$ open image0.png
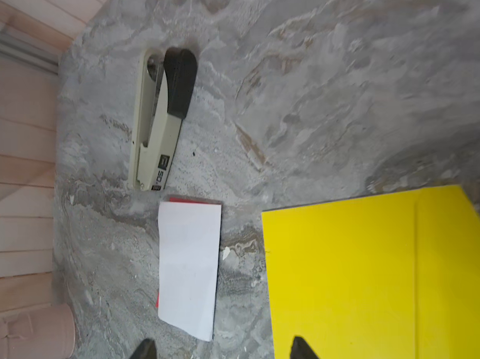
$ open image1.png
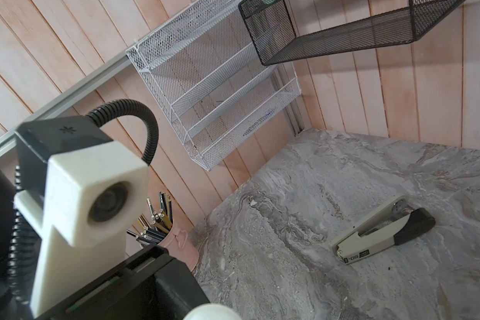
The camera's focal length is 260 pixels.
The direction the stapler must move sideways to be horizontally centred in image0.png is right.
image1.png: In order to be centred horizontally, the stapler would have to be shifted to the left.
